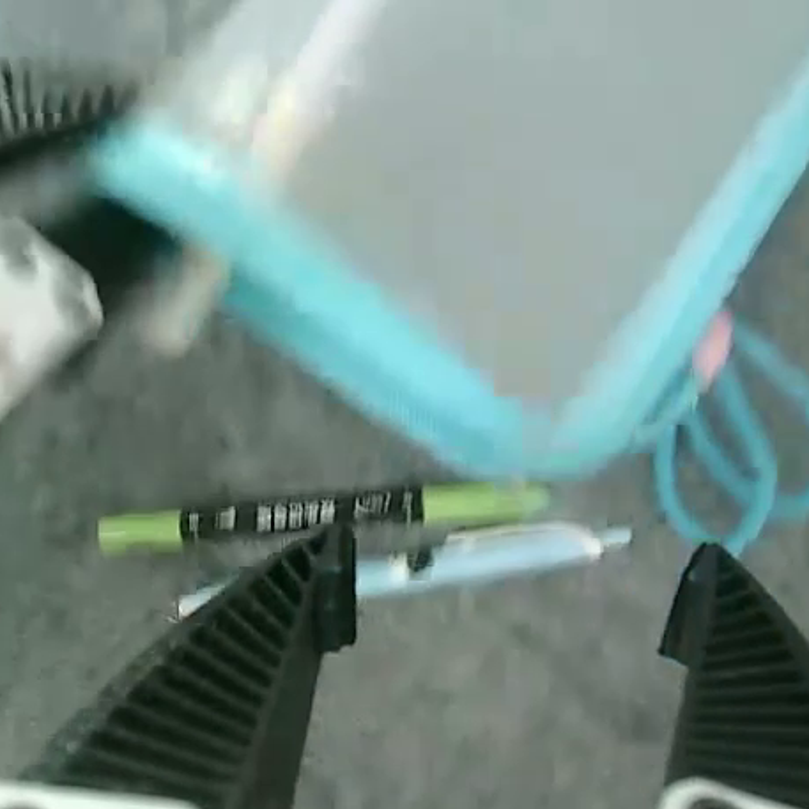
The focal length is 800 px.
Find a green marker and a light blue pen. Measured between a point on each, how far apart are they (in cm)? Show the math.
Green marker: pixel (446, 503), depth ≈ 25.9 cm
Light blue pen: pixel (482, 556), depth ≈ 26.6 cm
Offset across the image ≈ 2.2 cm
Depth offset = 26.6 - 25.9 = 0.7 cm
Straight-line distance = √(offset across the image² + depth offset²) = √(2.2² + 0.7²) = 2.3 cm
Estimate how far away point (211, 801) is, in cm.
8.0
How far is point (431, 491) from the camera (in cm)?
25.9
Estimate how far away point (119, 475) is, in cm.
25.6
